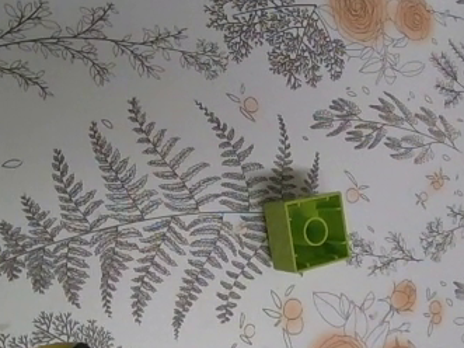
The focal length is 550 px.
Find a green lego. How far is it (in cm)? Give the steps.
Pixel: (304, 228)
Opposite edges: (270, 239), (344, 227)
Span in pixels = √((344 - 270)² + (239 - 227)²) = 75 px
Real span ≈ 3.6 cm
Distance = focal length · real span / span in pixels = 550 · 3.6 / 75 = 26.4 cm
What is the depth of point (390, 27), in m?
0.311
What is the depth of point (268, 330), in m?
0.256
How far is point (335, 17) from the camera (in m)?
0.291
